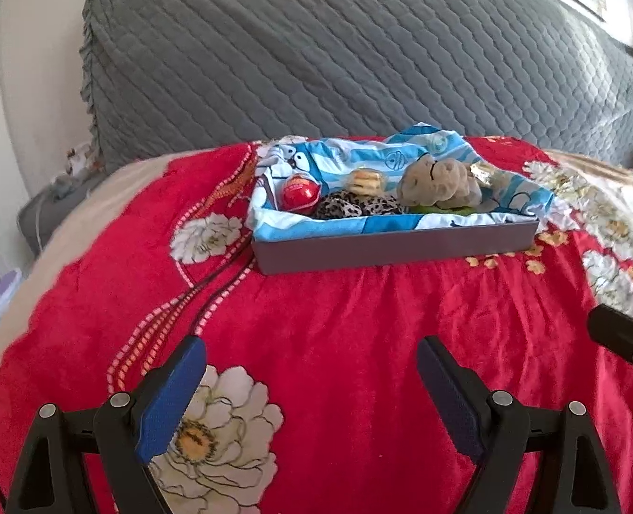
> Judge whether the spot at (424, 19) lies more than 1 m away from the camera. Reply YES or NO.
NO
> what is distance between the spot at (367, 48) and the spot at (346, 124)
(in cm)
19.2 cm
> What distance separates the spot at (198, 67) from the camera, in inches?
20.5 in
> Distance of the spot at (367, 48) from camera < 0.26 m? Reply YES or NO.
NO
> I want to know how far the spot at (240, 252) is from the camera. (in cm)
28.9 cm
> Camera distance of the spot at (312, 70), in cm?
54.4 cm
